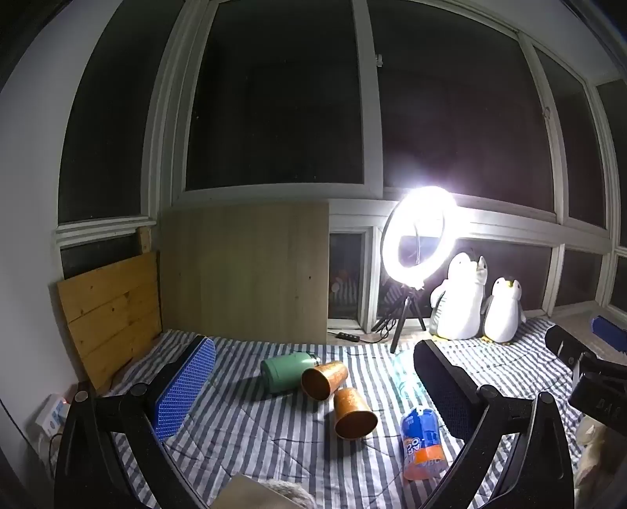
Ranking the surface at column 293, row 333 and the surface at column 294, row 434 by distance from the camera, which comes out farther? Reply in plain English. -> My answer is the surface at column 293, row 333.
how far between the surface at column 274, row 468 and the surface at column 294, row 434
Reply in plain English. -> That's roughly 3.3in.
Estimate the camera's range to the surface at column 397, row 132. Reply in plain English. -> About 26.4in from the camera.
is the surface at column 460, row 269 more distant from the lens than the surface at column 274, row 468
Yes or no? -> yes
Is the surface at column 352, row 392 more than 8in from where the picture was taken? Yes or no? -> yes
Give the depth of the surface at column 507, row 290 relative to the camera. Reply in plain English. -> Close to 22.5in.
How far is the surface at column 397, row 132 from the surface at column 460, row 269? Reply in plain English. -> Roughly 19.2in in a straight line.
